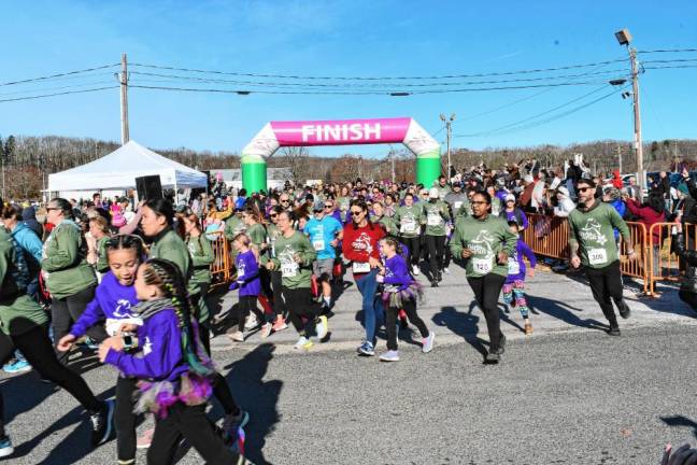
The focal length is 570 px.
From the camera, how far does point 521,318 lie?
26.3ft

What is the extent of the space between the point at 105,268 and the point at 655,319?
7.01m

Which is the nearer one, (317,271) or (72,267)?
(72,267)

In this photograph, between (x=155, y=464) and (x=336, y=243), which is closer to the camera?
(x=155, y=464)

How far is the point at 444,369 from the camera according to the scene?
5.78 meters

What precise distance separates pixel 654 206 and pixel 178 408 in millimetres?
10355

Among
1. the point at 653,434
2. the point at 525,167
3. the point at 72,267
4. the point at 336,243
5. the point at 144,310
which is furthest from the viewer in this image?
the point at 525,167

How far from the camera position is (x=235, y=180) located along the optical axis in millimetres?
76188

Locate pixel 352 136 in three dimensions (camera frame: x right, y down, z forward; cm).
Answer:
(13, -331, 1962)

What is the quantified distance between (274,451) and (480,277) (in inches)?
120

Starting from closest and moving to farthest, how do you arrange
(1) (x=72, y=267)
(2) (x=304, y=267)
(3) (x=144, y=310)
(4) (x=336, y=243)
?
(3) (x=144, y=310) → (1) (x=72, y=267) → (2) (x=304, y=267) → (4) (x=336, y=243)

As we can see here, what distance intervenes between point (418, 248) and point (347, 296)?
2048 millimetres

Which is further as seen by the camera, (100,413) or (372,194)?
(372,194)

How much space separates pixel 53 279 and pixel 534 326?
573cm

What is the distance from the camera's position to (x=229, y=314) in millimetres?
9086

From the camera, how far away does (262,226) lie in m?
9.32

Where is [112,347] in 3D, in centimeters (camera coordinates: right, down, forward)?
(-121, 59, 292)

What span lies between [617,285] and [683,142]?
71.0 meters

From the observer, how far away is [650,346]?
6301 mm

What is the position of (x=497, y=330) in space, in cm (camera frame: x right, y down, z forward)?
(156, 103, 597)

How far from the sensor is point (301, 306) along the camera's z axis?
22.6 ft

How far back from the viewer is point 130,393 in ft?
11.3

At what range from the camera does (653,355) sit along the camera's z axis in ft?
19.5
